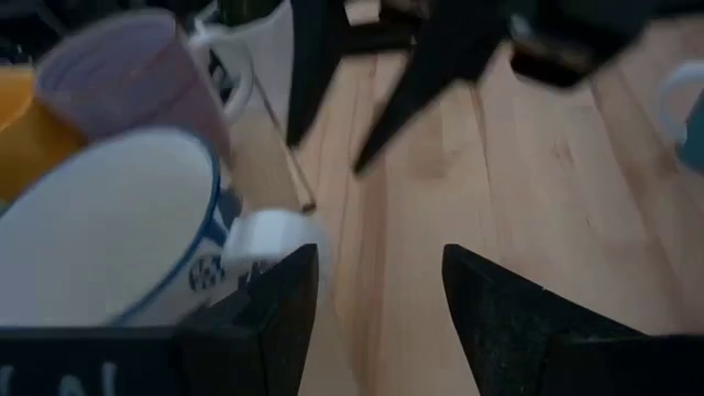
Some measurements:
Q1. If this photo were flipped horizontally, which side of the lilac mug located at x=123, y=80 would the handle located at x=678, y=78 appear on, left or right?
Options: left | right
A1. left

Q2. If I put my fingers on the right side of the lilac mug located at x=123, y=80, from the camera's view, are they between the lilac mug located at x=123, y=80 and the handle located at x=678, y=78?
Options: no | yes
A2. yes

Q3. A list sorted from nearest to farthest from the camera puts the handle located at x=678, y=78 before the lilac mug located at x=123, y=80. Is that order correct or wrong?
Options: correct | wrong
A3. wrong

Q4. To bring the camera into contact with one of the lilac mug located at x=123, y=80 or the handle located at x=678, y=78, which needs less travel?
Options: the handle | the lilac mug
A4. the lilac mug

